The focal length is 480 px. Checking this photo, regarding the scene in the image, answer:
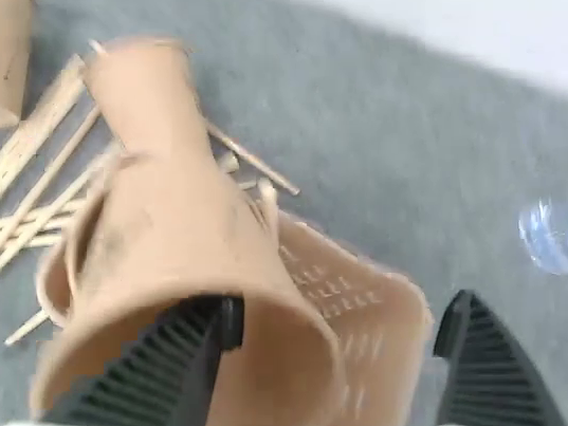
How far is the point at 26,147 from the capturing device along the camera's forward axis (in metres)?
0.335

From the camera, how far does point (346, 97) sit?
16.69 inches

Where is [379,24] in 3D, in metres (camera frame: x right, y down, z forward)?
(0.093, -0.183, 0.463)

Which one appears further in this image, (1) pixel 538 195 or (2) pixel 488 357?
(1) pixel 538 195

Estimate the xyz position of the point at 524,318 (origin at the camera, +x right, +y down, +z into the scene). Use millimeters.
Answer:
(202, 89, 406)

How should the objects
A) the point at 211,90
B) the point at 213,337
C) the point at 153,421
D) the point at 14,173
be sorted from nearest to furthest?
the point at 153,421 → the point at 213,337 → the point at 14,173 → the point at 211,90

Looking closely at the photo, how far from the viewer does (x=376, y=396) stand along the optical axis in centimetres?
21.6

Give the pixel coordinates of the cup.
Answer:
[198,269]

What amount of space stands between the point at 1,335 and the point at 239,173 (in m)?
0.192

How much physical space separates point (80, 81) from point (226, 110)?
0.366 feet

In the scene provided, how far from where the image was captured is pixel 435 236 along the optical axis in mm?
406

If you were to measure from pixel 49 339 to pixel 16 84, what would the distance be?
0.559 ft

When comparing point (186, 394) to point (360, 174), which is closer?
point (186, 394)

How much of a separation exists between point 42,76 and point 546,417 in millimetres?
381

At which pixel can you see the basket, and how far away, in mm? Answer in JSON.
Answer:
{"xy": [368, 307], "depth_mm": 246}

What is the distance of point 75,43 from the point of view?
372mm

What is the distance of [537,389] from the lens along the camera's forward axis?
87 mm

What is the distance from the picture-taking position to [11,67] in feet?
1.035

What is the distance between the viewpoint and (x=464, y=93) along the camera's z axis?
464 mm
